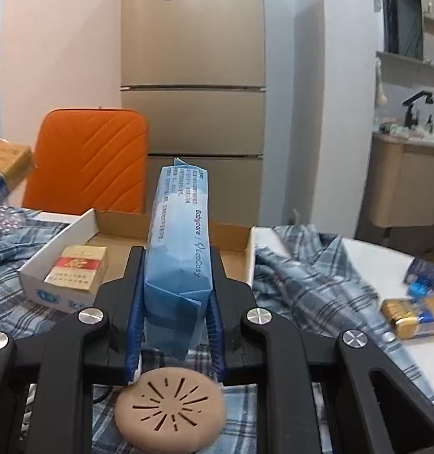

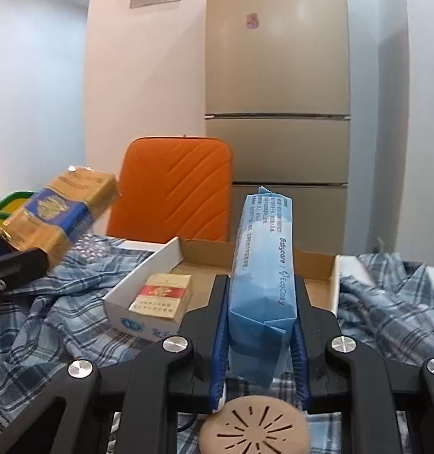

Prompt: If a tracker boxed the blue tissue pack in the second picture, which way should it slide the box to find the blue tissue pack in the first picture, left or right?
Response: left

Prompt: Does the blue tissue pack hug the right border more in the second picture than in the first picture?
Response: yes

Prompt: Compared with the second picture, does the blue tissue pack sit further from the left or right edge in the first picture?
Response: right

